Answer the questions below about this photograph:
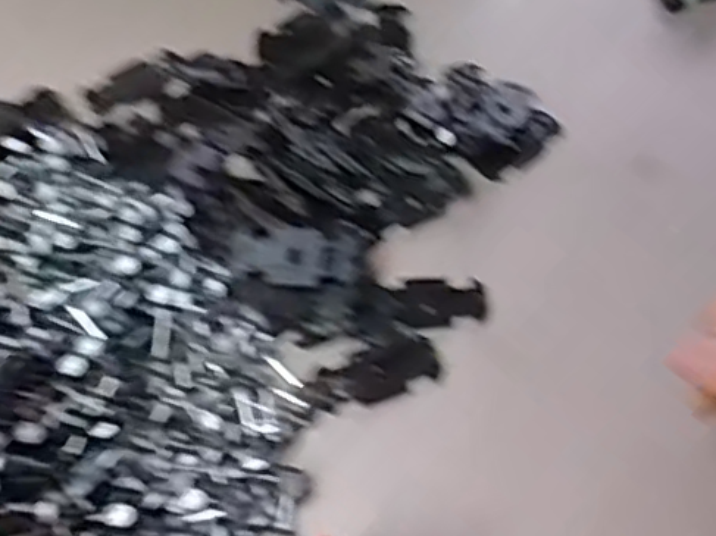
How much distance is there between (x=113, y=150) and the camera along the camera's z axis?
1.642 ft

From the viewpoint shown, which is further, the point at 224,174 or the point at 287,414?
the point at 224,174

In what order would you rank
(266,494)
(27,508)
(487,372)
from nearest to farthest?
(27,508) → (266,494) → (487,372)

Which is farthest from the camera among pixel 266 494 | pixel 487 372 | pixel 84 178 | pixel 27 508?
pixel 84 178

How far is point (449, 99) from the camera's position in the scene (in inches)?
20.32

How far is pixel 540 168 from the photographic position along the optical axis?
0.501 metres

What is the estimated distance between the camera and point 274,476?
39.6 cm

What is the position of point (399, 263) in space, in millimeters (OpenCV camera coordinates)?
(24, -3, 468)

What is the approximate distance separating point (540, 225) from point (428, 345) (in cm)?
10.3

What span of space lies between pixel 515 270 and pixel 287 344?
0.433 feet

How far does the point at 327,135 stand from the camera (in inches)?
19.45

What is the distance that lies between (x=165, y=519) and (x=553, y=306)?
0.723 ft

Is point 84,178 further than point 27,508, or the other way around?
point 84,178

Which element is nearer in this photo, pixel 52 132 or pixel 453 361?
pixel 453 361

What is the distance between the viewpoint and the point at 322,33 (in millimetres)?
545

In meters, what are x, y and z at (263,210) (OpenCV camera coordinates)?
(-0.051, -0.032, 0.465)

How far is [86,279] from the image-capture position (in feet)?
1.470

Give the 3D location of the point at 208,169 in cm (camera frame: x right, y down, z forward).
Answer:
(-8.6, -5.8, 48.9)

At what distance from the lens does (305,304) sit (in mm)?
445

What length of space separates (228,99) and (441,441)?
251 millimetres

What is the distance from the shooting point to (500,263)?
467 millimetres

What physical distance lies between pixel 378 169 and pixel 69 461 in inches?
8.81

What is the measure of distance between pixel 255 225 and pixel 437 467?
15.8cm
